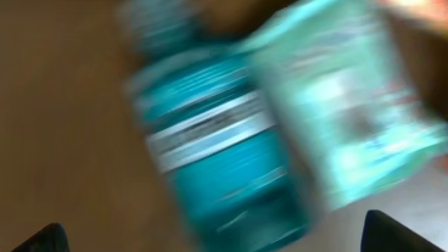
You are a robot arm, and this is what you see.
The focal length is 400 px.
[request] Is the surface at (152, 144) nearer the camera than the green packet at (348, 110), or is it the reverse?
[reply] the green packet at (348, 110)
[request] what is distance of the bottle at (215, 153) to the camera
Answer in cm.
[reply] 23.1 cm
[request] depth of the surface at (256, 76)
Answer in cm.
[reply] 23.4 cm
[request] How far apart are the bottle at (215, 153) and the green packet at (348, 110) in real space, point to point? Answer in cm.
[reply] 8.0 cm
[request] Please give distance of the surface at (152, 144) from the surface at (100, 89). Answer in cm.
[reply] 5.1 cm
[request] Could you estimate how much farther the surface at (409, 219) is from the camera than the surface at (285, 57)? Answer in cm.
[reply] 3.5 cm
